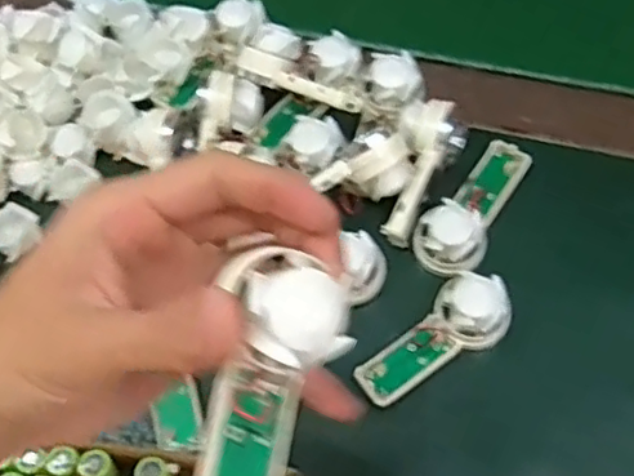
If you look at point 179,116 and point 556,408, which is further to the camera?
point 179,116

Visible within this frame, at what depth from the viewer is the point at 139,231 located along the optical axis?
260 millimetres

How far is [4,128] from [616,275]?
1.233 feet

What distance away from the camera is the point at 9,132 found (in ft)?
1.603

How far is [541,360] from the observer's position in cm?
44.7

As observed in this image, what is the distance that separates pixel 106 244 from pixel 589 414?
11.72 inches

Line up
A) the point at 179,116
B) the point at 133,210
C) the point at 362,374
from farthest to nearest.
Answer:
the point at 179,116, the point at 362,374, the point at 133,210

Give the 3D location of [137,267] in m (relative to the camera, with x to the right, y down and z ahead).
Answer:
(-0.059, 0.010, 0.261)

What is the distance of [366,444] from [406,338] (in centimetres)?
6.3

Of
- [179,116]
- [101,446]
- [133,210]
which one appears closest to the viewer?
[133,210]

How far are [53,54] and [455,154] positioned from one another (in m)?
0.261

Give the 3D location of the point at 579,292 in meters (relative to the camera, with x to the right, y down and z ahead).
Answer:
(0.155, 0.032, 0.456)

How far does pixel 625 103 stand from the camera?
1.609ft

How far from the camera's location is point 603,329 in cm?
44.6

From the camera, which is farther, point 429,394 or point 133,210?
point 429,394

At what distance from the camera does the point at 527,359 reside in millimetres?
449

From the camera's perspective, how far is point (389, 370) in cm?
42.3

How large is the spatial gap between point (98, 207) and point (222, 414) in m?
0.077

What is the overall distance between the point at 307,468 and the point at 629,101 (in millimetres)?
300

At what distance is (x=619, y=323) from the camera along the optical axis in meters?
0.445

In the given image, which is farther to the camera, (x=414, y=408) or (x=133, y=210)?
(x=414, y=408)

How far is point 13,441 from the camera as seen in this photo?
0.867ft

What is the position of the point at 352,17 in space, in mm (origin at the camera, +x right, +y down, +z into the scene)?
(36, -220, 795)
